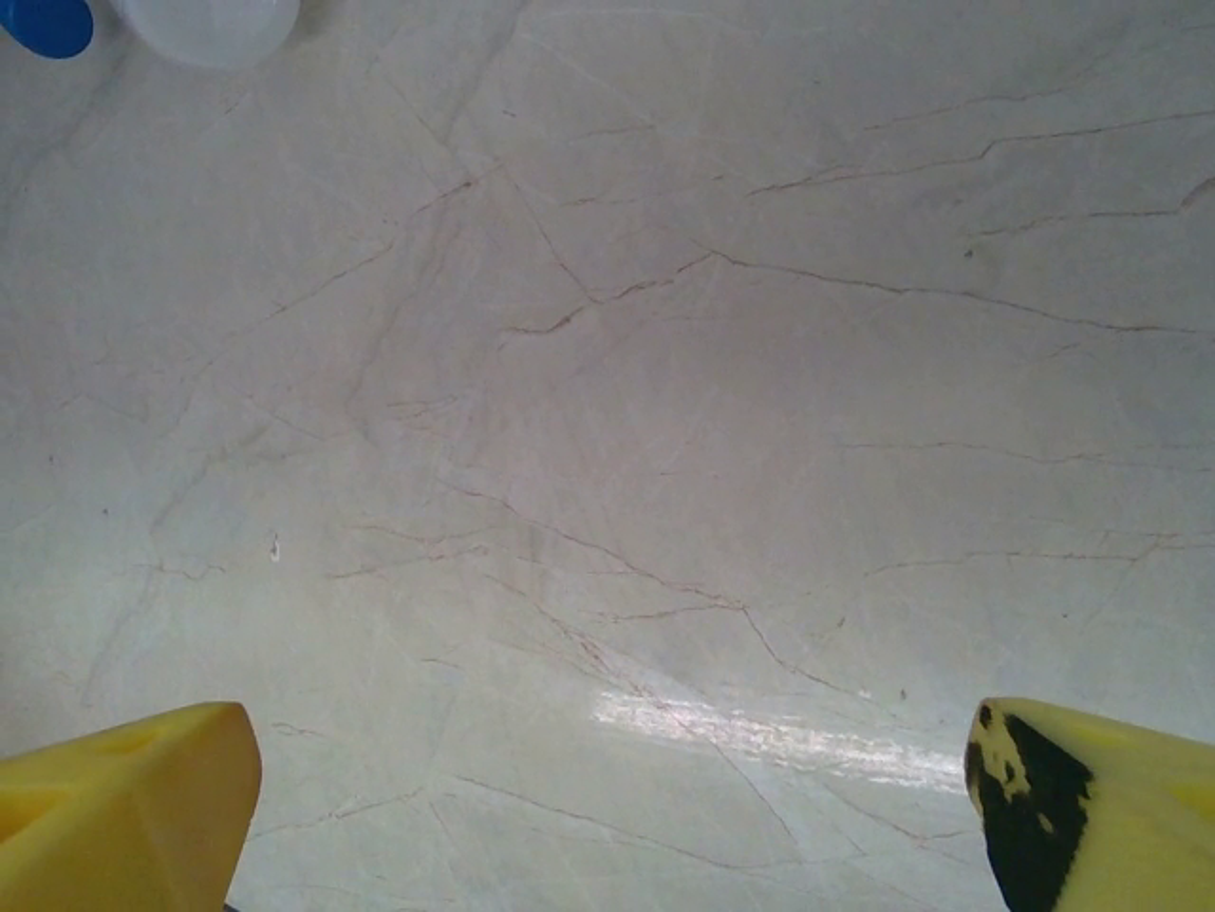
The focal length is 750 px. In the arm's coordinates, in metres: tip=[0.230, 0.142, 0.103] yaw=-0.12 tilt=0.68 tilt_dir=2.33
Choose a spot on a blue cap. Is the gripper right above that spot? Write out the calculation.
Blue cap: pixel (48, 29)
Going straight down, the gripper lands at: (823, 590)
Gap right in the picture ~ -0.288 m
Gap up in the picture ~ 0.193 m
Picture right, in the arm's axes = (cos(yaw), sin(yaw)) = (cos(-0.12), sin(-0.12)) = (0.993, -0.120)
Picture up, in the arm's axes = (-sin(yaw), cos(yaw)) = (0.120, 0.993)
Move = gap right * picture right + gap up * picture up = -0.288 * (0.993, -0.120) + 0.193 * (0.120, 0.993) = (-0.263, 0.226) m
Target = tip + move = (0.230, 0.142) + (-0.263, 0.226) = (-0.033, 0.368) m
Length of the move = sqrt((-0.263)**2 + 0.226**2) = 0.347 m
Lined up (within 0.02 m)? 0.347 >= 0.02, so no
